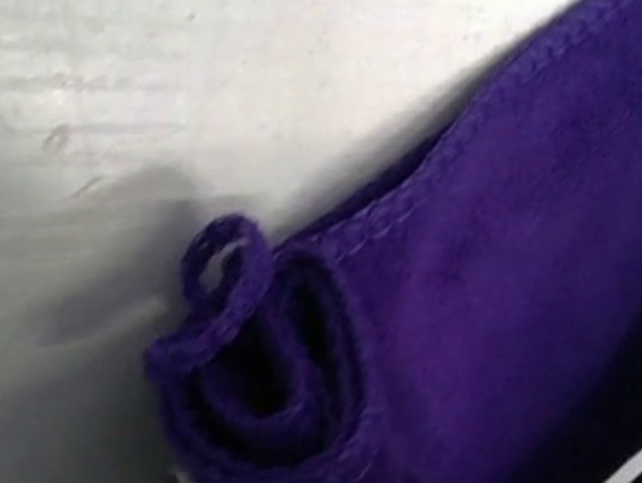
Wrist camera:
What's the camera-distance offset of the spot at (587, 199) beyond the small roll at (268, 371) (cm)?
Answer: 4.9cm
Give me the direct distance from the spot at (347, 166) to the small roll at (268, 371). Report lengths in cm.
Answer: 3.5cm
Could you figure out which of the spot at (347, 166) and the spot at (601, 259) is farther away?
Answer: The spot at (601, 259)
So is the spot at (210, 389) further from the camera than 30cm, would you say? Reply YES or NO.
Answer: NO
Depth of the spot at (583, 34) from the viewer (cm)?
Answer: 15.8cm
So how far away from us is the spot at (20, 413) in this picture (cm)?
Answer: 11.8cm
Can you tell how far the spot at (18, 362) is from the camera (cm)?
Answer: 11.5cm
In the actual world, the spot at (601, 259) is how far from the spot at (587, 199) (cm)?
Answer: 1.9cm
